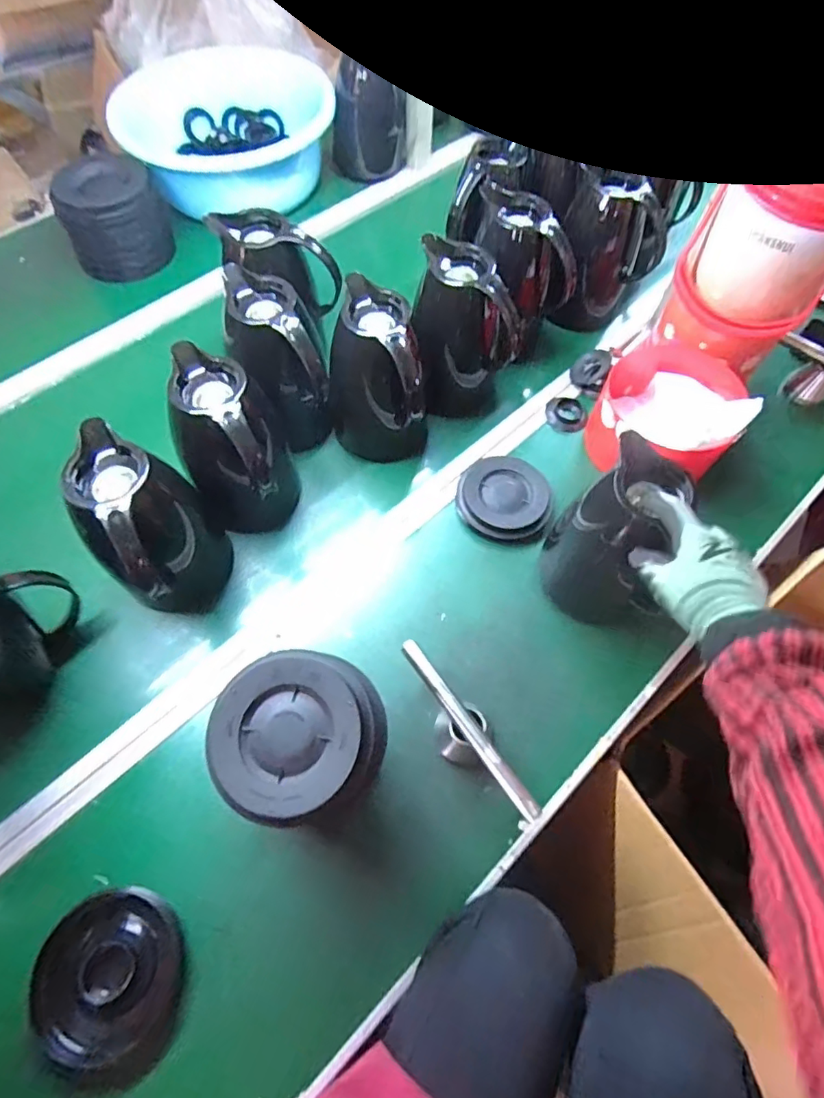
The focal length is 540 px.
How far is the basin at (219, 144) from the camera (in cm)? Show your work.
Edges: (105, 118), (334, 118)
Physical span: about 40.2 cm
Span in the image = 334 - 105 = 229 px
Distance = focal length * physical span / span in the image = 540 * 40.2 / 229 = 94.8 cm
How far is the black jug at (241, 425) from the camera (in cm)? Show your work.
Edges: (185, 340), (268, 532)
Physical span: about 23.9 cm
Span in the image = sqrt((268 - 185)^2 + (532 - 340)^2) = 209 px
Distance = focal length * physical span / span in the image = 540 * 23.9 / 209 = 61.8 cm
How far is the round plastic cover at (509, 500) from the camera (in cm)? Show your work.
Edges: (454, 500), (552, 500)
Physical span: about 12.7 cm
Span in the image = 552 - 454 = 98 px
Distance = focal length * physical span / span in the image = 540 * 12.7 / 98 = 70.0 cm
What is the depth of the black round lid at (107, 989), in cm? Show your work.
Edges: (110, 888), (109, 1092)
Physical span: about 17.6 cm
Span in the image = sqrt((110 - 109)^2 + (1092 - 888)^2) = 204 px
Distance = focal length * physical span / span in the image = 540 * 17.6 / 204 = 46.6 cm
